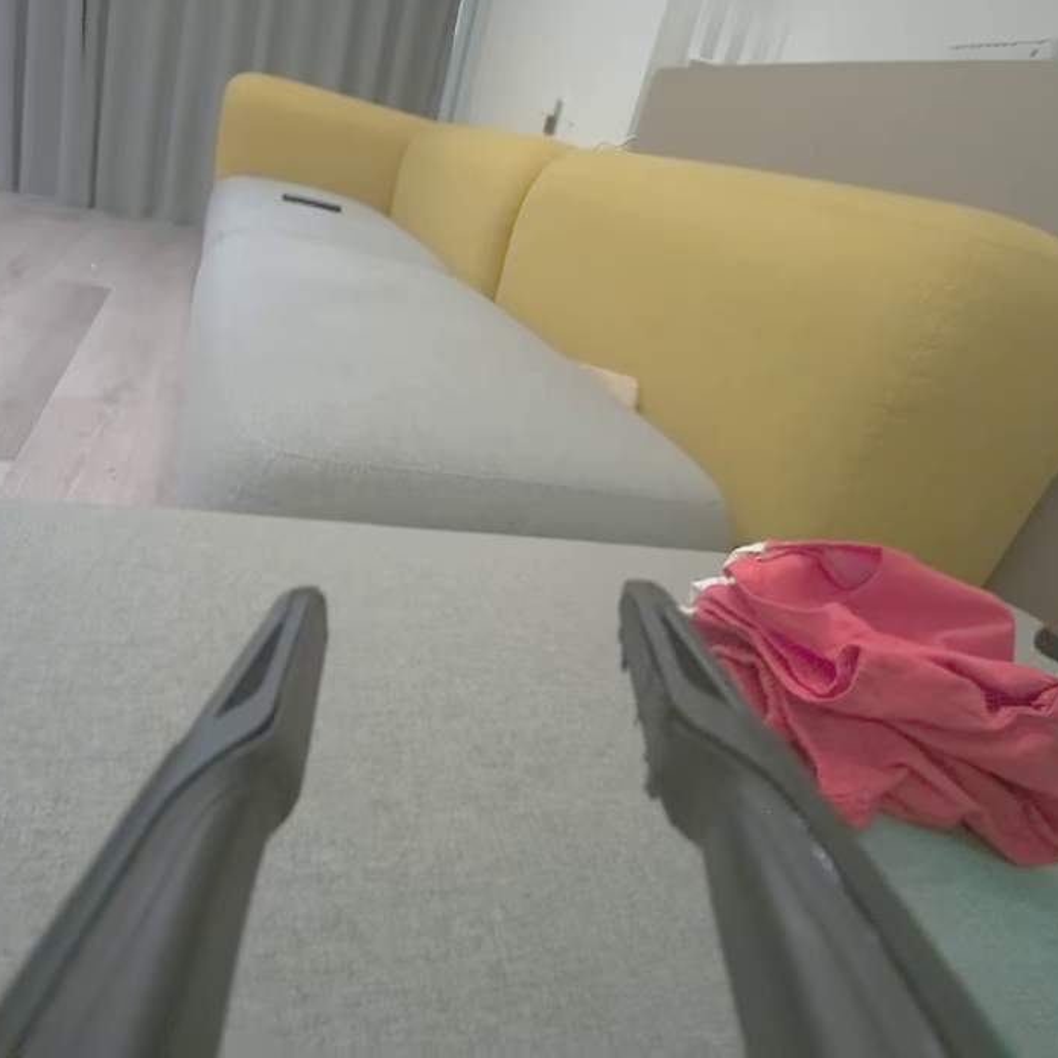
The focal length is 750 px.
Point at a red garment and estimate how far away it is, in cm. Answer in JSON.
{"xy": [857, 641], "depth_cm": 30.2}
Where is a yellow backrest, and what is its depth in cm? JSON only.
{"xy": [857, 332], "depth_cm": 74.5}
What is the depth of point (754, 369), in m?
0.877
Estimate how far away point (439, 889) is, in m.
0.235
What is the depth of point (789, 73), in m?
1.314
